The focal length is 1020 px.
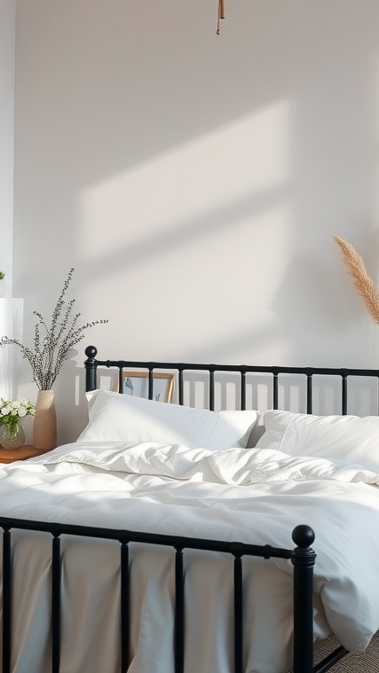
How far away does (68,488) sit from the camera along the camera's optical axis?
364 cm

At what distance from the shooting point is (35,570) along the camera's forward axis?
302cm

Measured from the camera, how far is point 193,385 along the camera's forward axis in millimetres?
5082

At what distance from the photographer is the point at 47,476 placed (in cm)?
392

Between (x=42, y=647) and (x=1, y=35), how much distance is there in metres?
3.58

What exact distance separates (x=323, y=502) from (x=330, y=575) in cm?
46

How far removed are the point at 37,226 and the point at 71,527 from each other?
2.87 m

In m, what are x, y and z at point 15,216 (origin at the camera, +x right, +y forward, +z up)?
(-0.94, 5.60, 0.65)

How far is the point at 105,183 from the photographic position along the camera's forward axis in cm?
531

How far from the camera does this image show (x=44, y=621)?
2962mm

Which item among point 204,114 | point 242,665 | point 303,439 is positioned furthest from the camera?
point 204,114

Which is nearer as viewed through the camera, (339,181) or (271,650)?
(271,650)

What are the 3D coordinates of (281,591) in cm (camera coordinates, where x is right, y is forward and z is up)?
(25, 275, -69)

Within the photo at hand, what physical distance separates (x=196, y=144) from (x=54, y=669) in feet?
9.49

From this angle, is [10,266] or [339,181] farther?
[10,266]

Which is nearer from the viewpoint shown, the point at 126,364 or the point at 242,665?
the point at 242,665

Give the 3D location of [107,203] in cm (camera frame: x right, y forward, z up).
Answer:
(-42, 530, 68)

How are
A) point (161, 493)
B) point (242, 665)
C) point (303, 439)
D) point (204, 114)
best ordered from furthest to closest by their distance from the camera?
1. point (204, 114)
2. point (303, 439)
3. point (161, 493)
4. point (242, 665)

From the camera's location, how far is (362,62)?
15.4 ft

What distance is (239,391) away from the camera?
16.3ft

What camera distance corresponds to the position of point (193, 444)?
446 cm

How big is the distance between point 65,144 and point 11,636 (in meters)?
3.07

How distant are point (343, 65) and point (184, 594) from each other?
9.33 ft
